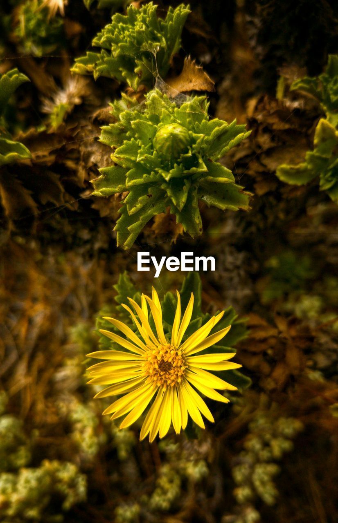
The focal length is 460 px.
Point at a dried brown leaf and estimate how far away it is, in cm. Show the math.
Location: (191, 79)
Endpoints: (166, 80), (210, 78)
Size in the image = sqrt((210 - 166)**2 + (80 - 78)**2) = 44 px
True size ~ 1.4 cm
Distance from the camera = focal length * true size / size in the image = 460 * 1.4 / 44 = 14.6 cm
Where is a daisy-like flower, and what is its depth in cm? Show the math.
Location: (161, 369)
Endpoints: (95, 395), (234, 353)
Size in the image = sqrt((234 - 95)**2 + (395 - 353)**2) = 145 px
True size ~ 4.3 cm
Distance from the camera = focal length * true size / size in the image = 460 * 4.3 / 145 = 13.6 cm
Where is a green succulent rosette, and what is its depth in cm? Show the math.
Location: (168, 163)
Endpoints: (94, 180), (248, 133)
Size in the image = sqrt((248 - 94)**2 + (180 - 133)**2) = 161 px
True size ~ 4.5 cm
Distance from the camera = focal length * true size / size in the image = 460 * 4.5 / 161 = 12.9 cm
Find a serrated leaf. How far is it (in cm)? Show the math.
Location: (196, 291)
Endpoints: (190, 272), (193, 319)
Size in the image = sqrt((193 - 190)**2 + (319 - 272)**2) = 47 px
True size ~ 1.6 cm
Distance from the camera = focal length * true size / size in the image = 460 * 1.6 / 47 = 15.7 cm
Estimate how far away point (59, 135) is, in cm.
16.5
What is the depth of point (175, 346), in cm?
14.0
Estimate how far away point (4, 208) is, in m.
0.170
